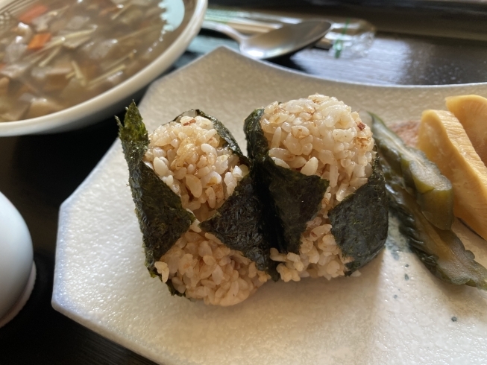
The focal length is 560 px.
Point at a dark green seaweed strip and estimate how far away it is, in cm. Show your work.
Pixel: (151, 194)
Edge pixels: (127, 109), (171, 291)
Size in pixels = √((171 - 127)² + (291 - 109)²) = 187 px
Actual size ≈ 6.4 cm
Depth = focal length · actual size / size in pixels = 560 · 6.4 / 187 = 19.2 cm
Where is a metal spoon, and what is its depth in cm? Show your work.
Pixel: (275, 38)
Edge pixels: (203, 27), (329, 29)
Size in pixels = √((329 - 203)² + (29 - 27)²) = 126 px
Actual size ≈ 7.3 cm
Depth = focal length · actual size / size in pixels = 560 · 7.3 / 126 = 32.4 cm
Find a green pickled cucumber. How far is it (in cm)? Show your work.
Pixel: (432, 238)
Edge pixels: (381, 156), (482, 289)
Size in pixels = √((482 - 381)² + (289 - 156)²) = 167 px
Actual size ≈ 6.2 cm
Depth = focal length · actual size / size in pixels = 560 · 6.2 / 167 = 20.8 cm
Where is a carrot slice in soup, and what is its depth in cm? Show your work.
Pixel: (33, 13)
Edge pixels: (20, 20), (45, 6)
Size in pixels = √((45 - 20)² + (20 - 6)²) = 29 px
Actual size ≈ 1.6 cm
Depth = focal length · actual size / size in pixels = 560 · 1.6 / 29 = 30.9 cm
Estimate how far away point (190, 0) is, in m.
0.316
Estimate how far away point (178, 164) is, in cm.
18.7
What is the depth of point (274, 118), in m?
0.191
